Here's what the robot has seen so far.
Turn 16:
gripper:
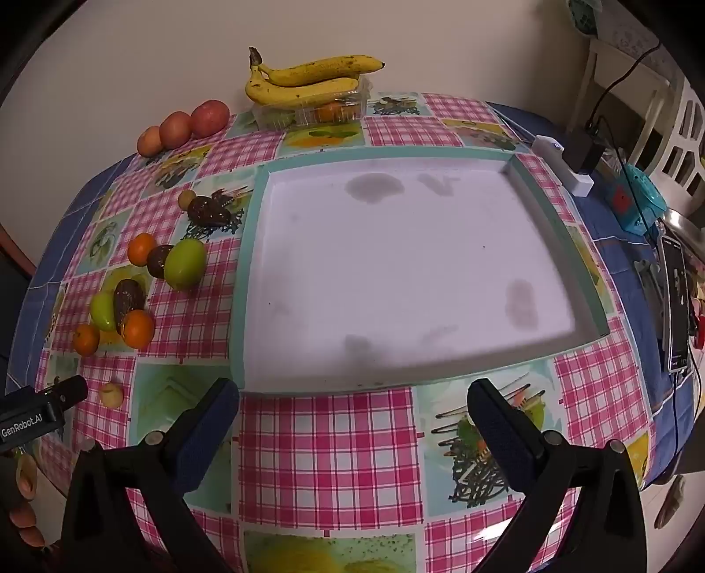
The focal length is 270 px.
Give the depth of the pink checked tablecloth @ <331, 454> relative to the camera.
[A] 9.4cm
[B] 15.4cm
B

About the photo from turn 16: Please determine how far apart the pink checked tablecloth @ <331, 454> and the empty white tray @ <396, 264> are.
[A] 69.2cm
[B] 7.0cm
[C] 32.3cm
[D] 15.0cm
D

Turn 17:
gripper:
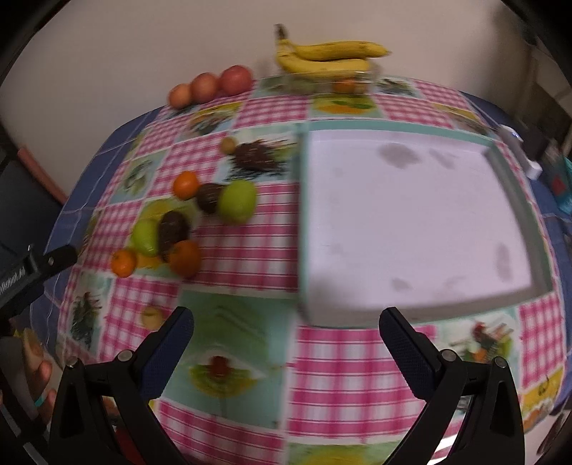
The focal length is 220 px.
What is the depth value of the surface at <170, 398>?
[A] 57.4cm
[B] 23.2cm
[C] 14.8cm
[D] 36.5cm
C

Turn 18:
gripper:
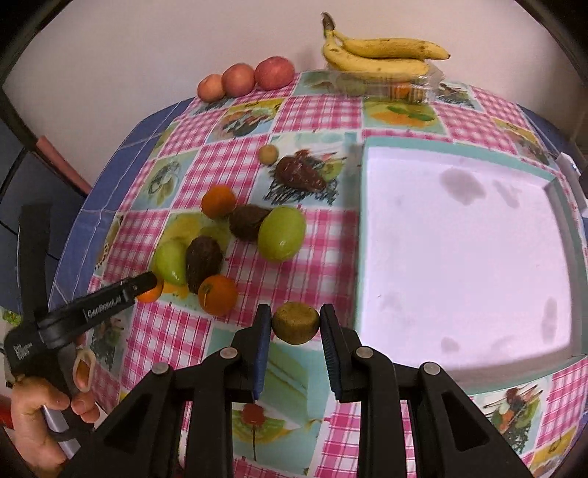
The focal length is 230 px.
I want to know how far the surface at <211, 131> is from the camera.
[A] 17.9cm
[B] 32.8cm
B

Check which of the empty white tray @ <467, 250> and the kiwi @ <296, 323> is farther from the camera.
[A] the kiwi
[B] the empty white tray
B

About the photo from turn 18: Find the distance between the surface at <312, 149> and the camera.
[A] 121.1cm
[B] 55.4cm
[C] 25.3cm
C

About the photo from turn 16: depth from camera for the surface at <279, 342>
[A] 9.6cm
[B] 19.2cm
B

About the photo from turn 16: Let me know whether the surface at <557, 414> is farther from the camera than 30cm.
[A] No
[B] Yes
A

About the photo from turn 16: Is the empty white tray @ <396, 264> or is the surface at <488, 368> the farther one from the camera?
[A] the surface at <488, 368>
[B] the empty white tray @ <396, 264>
B

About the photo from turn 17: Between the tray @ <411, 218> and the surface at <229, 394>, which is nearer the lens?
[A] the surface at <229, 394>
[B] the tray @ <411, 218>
A

